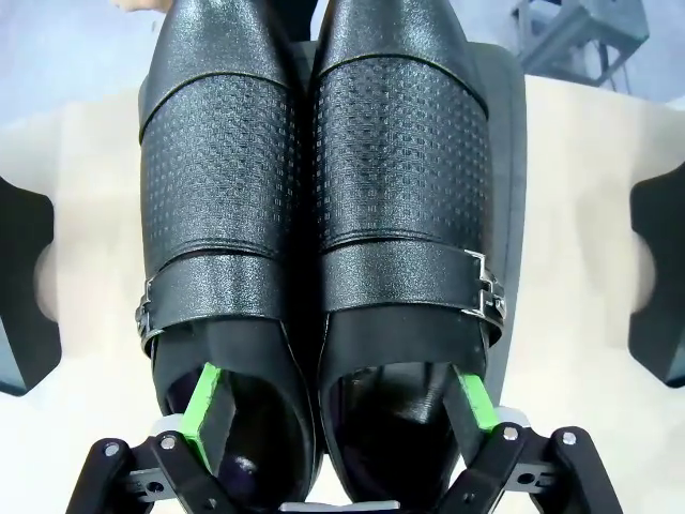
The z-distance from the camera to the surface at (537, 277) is 30.0 centimeters.
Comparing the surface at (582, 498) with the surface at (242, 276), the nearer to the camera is the surface at (582, 498).
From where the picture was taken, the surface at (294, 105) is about 13.6 centimeters away.
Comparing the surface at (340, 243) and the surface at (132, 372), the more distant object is the surface at (132, 372).
